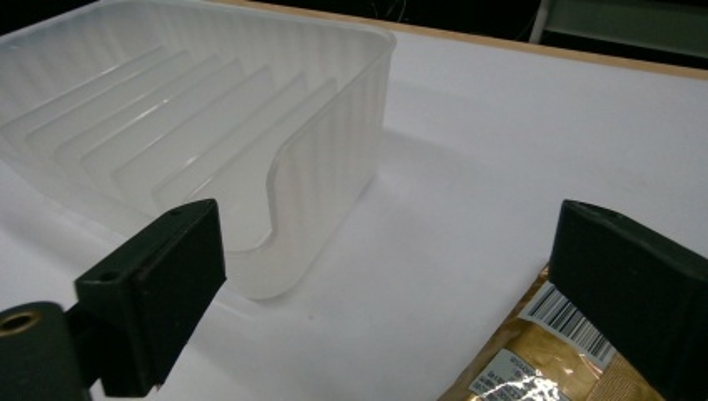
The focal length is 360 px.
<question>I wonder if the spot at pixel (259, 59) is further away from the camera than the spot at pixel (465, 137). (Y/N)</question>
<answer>N</answer>
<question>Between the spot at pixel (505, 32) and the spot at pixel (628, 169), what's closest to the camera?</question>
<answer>the spot at pixel (628, 169)</answer>
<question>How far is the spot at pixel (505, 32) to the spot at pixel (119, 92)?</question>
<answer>163.4 cm</answer>
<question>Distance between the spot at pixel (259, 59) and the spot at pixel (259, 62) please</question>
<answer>0.2 cm</answer>
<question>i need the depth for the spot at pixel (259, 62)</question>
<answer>24.8 cm</answer>
